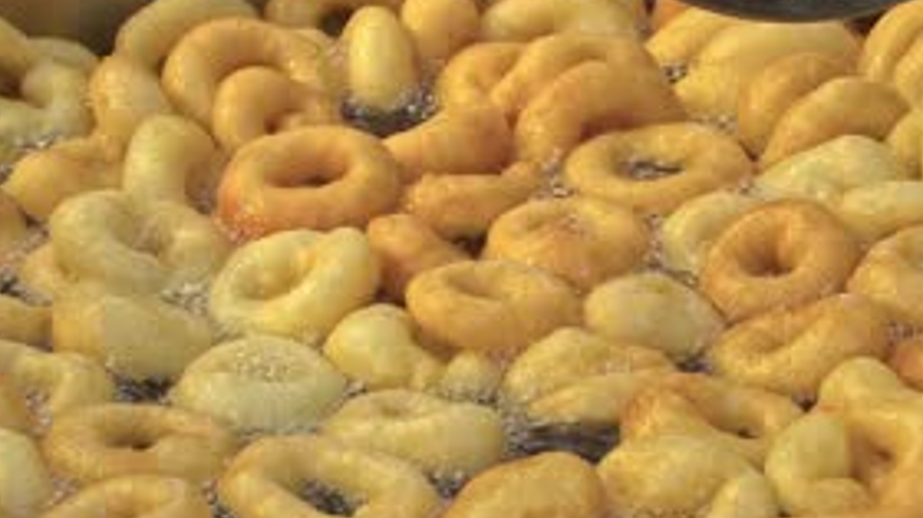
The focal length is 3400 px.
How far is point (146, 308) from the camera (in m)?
1.42
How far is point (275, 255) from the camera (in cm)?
144.6
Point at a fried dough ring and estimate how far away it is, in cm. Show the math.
Pixel: (327, 470)
Opposite edges: (219, 483), (433, 513)
Apparent span = sqrt((433 - 219)**2 + (513 - 483)**2) = 216 px
Actual span ~ 8.3 cm
Distance from the camera = focal length * actual span / apparent span = 3400 * 8.3 / 216 = 130.6 cm
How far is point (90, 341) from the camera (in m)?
1.40
